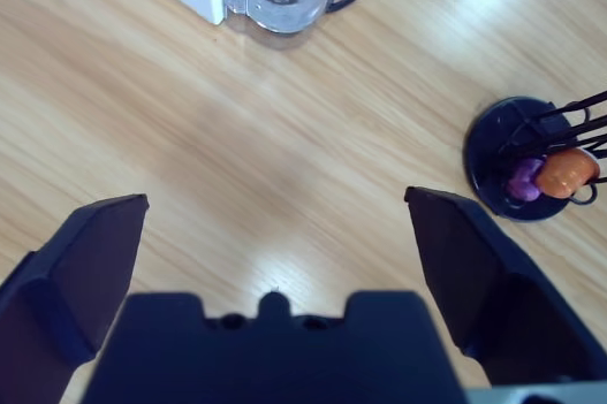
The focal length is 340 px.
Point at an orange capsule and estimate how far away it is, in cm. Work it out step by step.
Location: (568, 168)
Endpoints: (552, 154), (578, 188)
Span in pixels = sqrt((578 - 552)^2 + (188 - 154)^2) = 43 px
Actual span: about 2.9 cm
Distance = focal length * actual span / span in pixels = 340 * 2.9 / 43 = 22.9 cm
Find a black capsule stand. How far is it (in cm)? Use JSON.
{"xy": [520, 128], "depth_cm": 29.5}
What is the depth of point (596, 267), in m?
0.309
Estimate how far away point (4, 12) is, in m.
0.268
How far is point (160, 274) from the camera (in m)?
0.272
